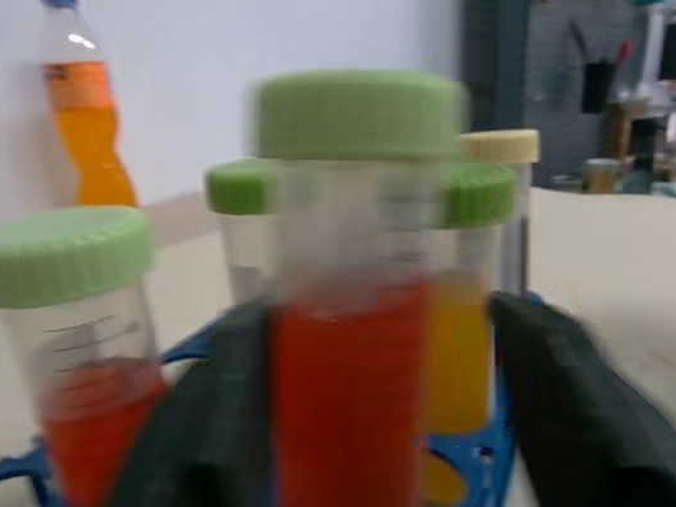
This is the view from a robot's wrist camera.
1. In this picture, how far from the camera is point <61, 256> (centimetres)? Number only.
9.4
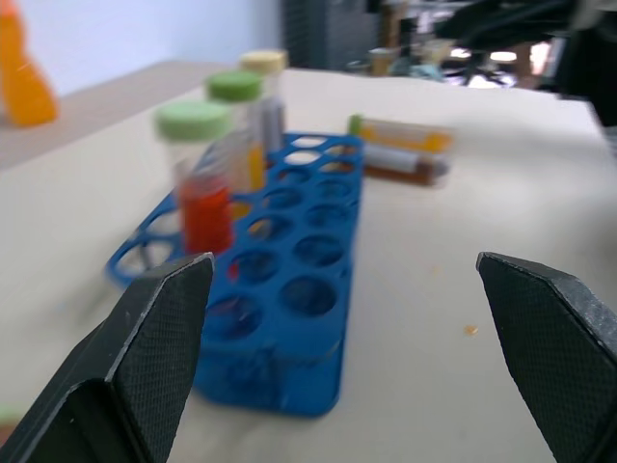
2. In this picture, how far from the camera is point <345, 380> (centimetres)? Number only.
19.3
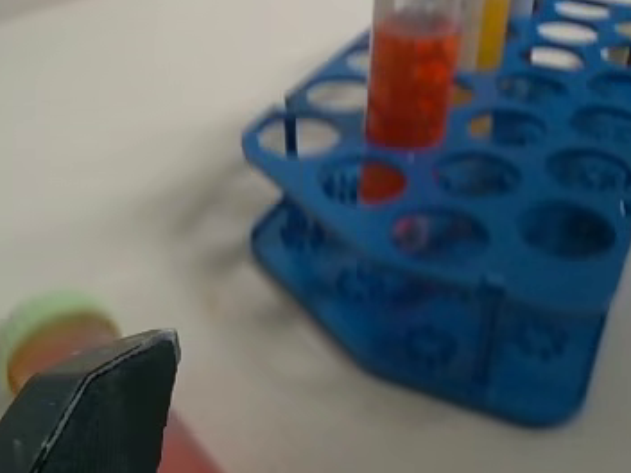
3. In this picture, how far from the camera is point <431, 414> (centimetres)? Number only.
20.1
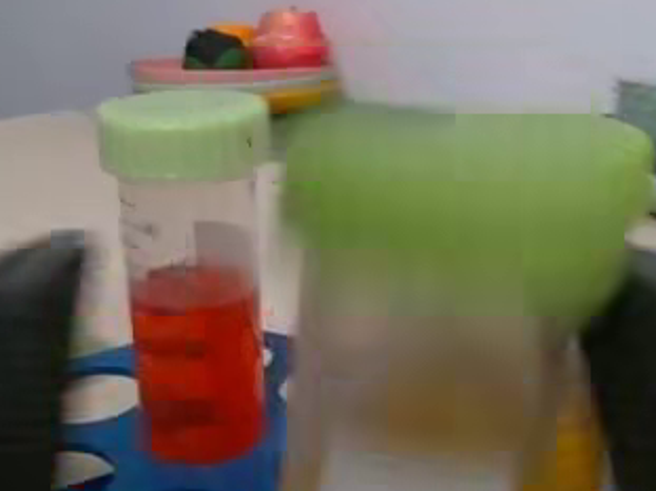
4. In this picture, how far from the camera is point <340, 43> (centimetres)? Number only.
76.7
